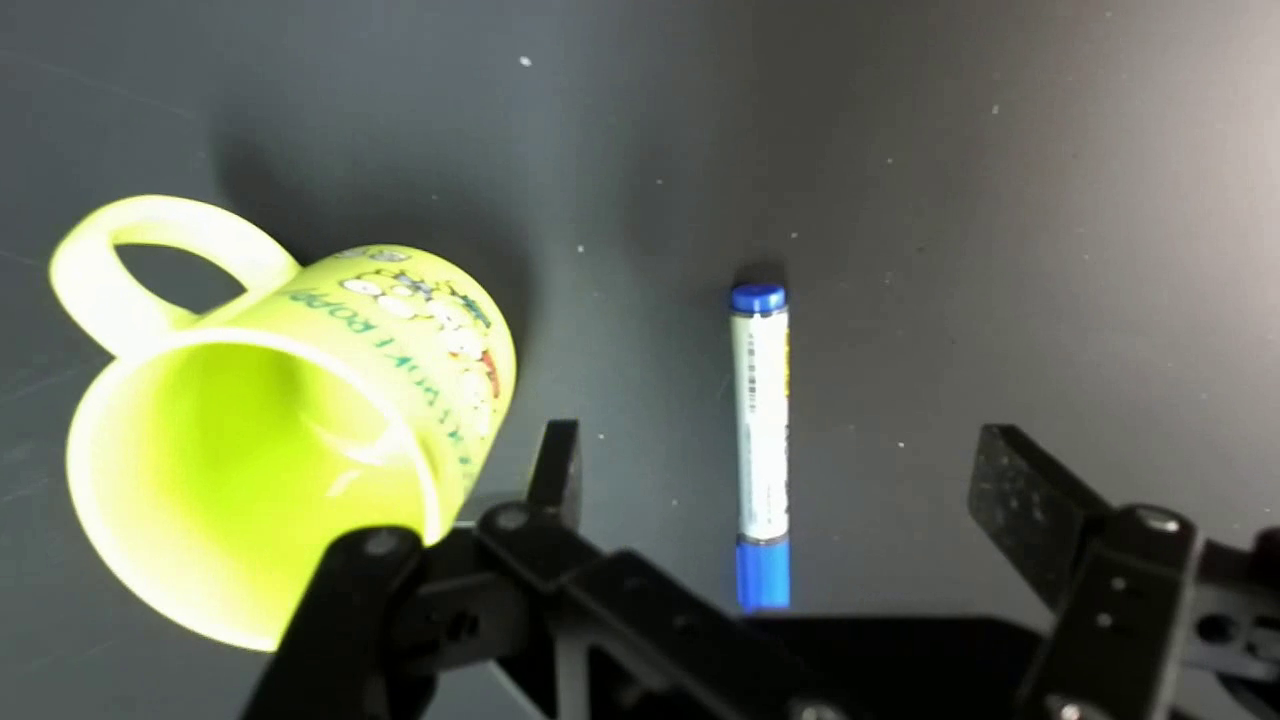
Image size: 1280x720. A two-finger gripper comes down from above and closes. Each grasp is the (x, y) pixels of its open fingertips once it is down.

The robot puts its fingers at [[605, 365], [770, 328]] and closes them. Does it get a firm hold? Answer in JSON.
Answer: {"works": false, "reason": "finger_hits_object"}

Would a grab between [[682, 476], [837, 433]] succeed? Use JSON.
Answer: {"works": true}

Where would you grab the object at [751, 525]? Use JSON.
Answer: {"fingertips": [[705, 450], [813, 443]]}

